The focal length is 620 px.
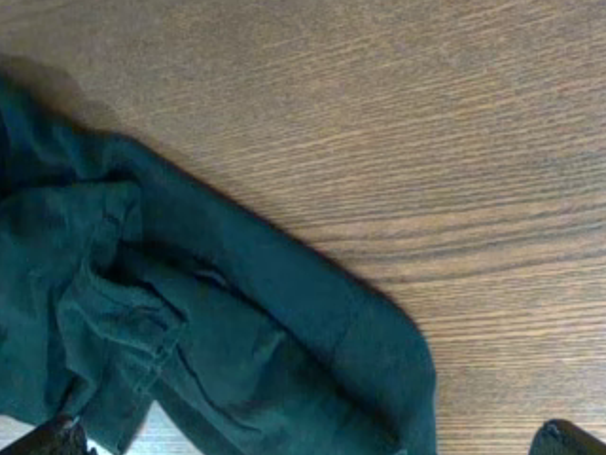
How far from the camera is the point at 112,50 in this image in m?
0.315

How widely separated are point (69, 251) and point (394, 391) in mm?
178

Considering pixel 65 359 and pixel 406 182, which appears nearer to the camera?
pixel 406 182

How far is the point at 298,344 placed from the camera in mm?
289

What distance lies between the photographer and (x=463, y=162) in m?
0.254

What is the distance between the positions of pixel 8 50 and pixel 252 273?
0.629 feet

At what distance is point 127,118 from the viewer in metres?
0.317

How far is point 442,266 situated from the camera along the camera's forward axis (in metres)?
0.263

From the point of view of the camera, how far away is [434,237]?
0.263 metres

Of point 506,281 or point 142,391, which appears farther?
point 142,391

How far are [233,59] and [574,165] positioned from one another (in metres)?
0.157

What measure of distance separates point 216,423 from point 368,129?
0.519 ft

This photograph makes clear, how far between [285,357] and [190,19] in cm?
16.6

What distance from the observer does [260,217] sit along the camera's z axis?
0.970 ft

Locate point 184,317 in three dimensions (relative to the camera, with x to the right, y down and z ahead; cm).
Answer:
(-5.8, 4.4, 30.1)

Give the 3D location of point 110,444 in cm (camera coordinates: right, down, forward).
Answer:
(-10.8, 12.2, 34.8)

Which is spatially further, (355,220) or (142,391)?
(142,391)

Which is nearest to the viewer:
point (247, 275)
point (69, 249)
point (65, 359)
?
point (247, 275)

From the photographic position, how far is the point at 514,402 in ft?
0.849

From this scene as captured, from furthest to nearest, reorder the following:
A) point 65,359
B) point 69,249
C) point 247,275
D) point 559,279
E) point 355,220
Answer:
point 65,359 → point 69,249 → point 247,275 → point 355,220 → point 559,279

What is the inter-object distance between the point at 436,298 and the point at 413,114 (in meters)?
0.079

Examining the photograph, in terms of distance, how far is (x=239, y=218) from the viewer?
29.6 cm

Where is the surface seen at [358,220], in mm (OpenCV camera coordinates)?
(25, -3, 275)
